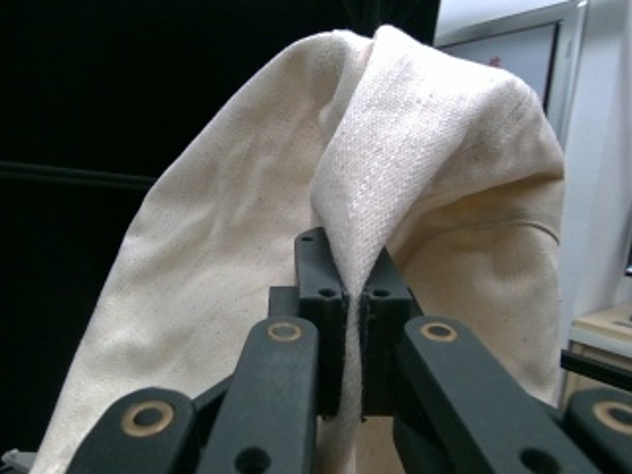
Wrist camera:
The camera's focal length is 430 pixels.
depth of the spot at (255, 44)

The camera depth at the spot at (255, 44) is 122.1 cm.

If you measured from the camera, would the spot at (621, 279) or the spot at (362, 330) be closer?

Between the spot at (362, 330) and the spot at (621, 279), the nearer to the camera turns out to be the spot at (362, 330).

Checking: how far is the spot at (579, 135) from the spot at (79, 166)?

From the spot at (579, 135) to the spot at (79, 166) it is 142.8 cm.

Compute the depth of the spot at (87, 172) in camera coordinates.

The distance between the lens and the spot at (87, 172) is 99.2 cm.

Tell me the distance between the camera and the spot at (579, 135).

The distance from the camera to the spot at (579, 135) is 135.7 cm.

